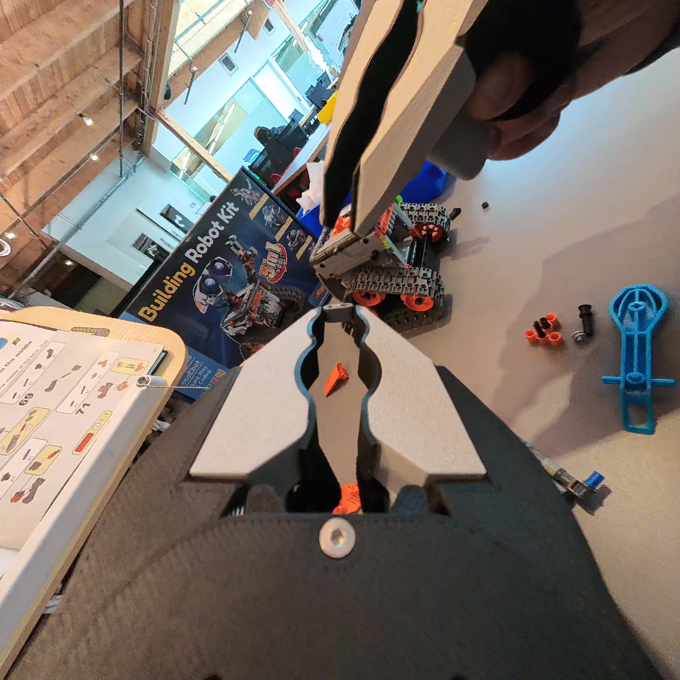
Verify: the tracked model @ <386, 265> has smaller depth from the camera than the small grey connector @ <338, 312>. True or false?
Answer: False
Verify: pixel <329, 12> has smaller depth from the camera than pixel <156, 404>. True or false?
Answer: False
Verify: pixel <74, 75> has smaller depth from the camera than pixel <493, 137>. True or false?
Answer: False
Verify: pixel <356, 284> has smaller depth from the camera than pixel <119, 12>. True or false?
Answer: True
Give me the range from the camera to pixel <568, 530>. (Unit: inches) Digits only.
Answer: 2.1
